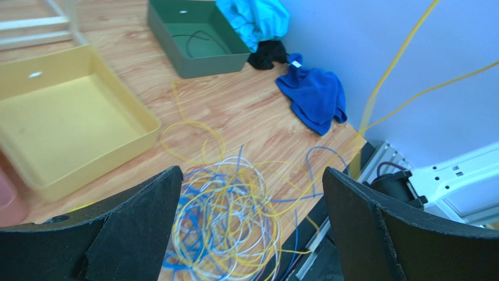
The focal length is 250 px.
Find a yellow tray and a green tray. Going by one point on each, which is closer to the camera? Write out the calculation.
Yellow tray: at (78, 126), depth ~ 41.2 cm
Green tray: at (186, 20), depth ~ 66.8 cm
Comparison: 41.2 < 66.8
Answer: yellow tray
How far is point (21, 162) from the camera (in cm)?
35.1
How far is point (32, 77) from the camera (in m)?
0.394
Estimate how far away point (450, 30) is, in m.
0.538
